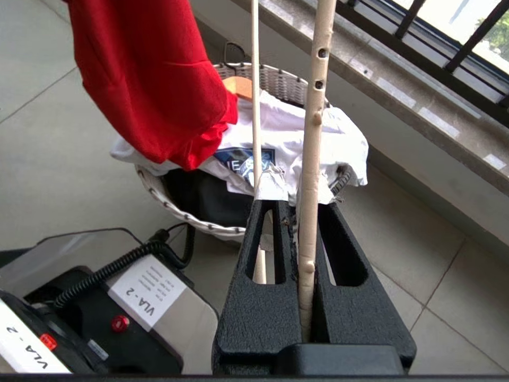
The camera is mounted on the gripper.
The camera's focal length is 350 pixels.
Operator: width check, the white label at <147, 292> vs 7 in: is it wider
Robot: No
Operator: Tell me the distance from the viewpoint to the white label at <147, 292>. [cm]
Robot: 60.2 cm
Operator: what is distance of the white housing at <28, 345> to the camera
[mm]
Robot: 358 mm
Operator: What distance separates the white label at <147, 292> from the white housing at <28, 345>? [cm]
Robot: 24.8 cm
